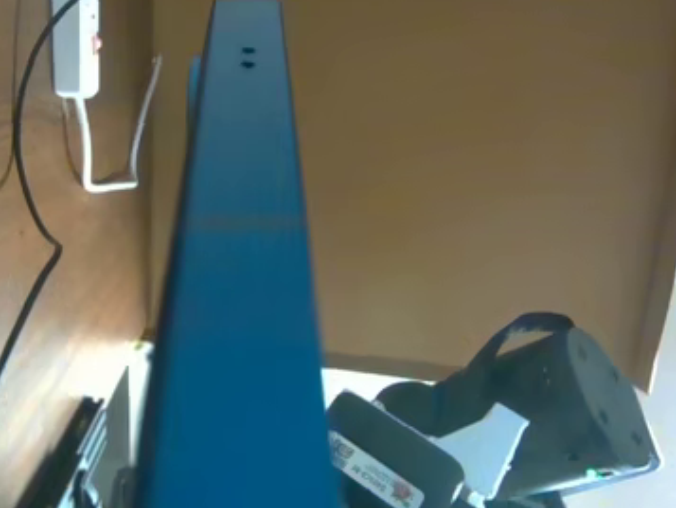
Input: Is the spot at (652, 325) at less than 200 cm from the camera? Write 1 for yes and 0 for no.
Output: 1
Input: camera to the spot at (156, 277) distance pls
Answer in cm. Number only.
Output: 98.2
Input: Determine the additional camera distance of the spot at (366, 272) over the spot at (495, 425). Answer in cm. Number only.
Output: 77.1
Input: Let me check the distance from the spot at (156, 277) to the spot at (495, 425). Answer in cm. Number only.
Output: 85.2
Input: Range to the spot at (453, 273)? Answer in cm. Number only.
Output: 97.9
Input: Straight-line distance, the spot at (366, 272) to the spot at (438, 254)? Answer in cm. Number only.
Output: 11.1
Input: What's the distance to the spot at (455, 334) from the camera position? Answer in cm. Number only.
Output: 100.6
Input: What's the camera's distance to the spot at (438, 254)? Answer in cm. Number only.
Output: 97.0
